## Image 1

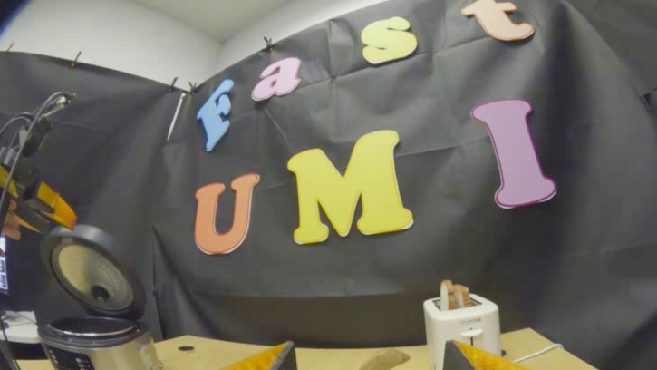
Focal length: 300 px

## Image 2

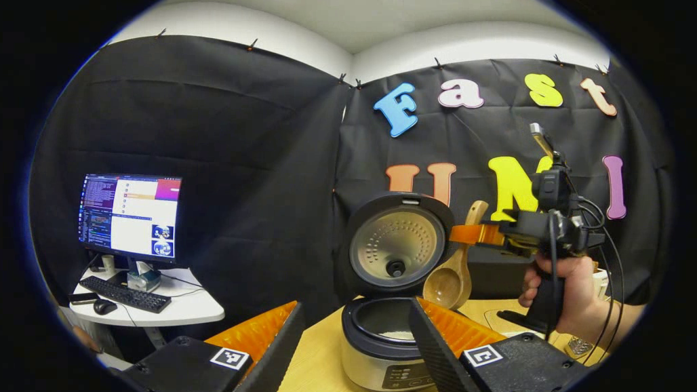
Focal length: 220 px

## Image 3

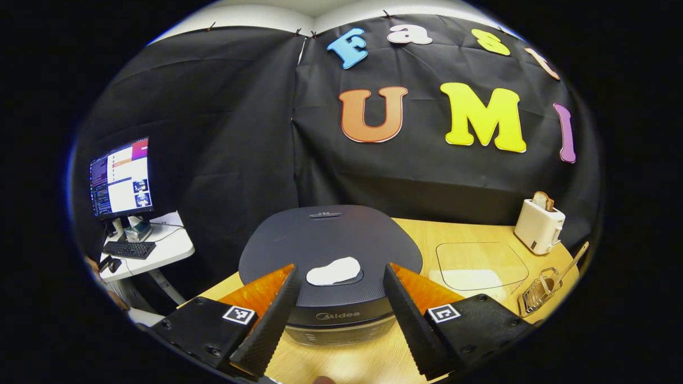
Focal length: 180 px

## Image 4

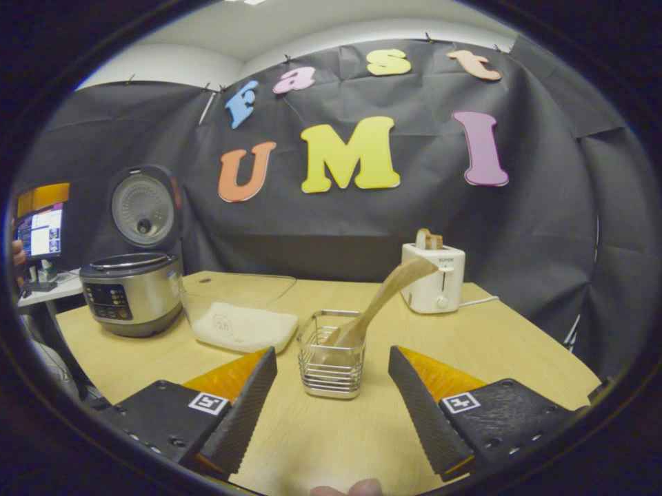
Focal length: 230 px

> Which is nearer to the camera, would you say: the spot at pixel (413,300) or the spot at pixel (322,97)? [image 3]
The spot at pixel (413,300).
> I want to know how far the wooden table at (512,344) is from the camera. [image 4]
28.7 cm.
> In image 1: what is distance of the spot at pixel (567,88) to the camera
57.2 cm.
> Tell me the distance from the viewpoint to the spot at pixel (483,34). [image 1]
76.0 cm.
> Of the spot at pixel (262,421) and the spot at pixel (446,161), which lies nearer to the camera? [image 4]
The spot at pixel (262,421).
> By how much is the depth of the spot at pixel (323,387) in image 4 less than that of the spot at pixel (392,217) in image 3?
49.4 cm.
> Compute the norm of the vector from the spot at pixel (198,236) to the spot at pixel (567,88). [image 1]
134.0 cm.
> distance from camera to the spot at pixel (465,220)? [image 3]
56.7 cm.
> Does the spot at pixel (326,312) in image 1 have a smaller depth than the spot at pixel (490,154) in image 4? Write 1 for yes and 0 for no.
0
